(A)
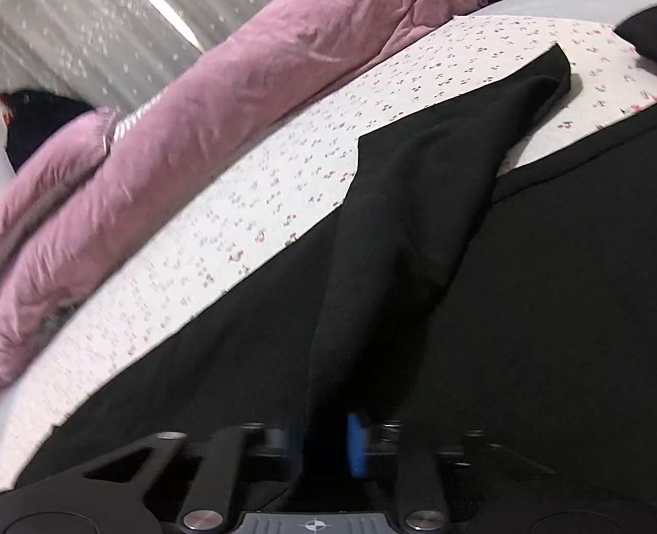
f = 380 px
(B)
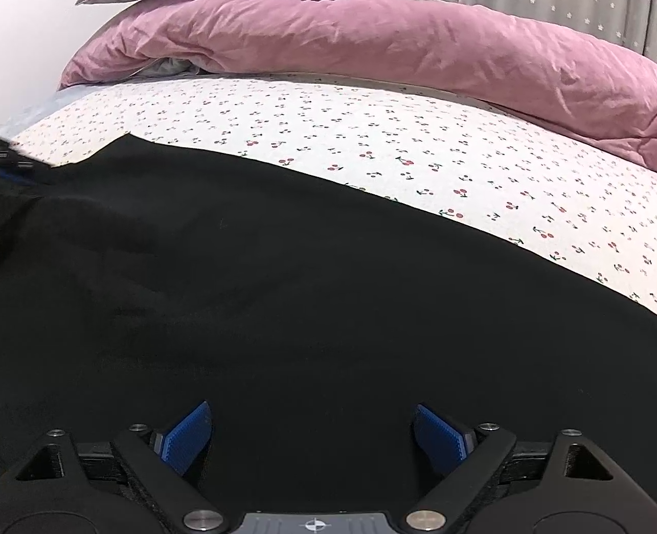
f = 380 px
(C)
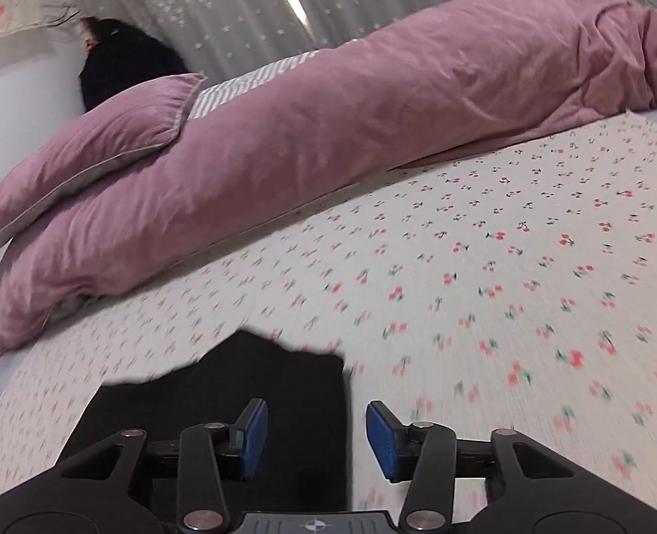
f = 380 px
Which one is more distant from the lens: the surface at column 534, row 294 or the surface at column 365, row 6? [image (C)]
the surface at column 365, row 6
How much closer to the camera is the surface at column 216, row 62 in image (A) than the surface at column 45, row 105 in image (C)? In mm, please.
1028 mm
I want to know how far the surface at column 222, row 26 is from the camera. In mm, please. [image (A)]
1894 mm
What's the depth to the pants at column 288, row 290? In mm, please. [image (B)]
213 mm
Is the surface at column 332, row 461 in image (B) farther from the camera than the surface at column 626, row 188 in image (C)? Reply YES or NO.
NO
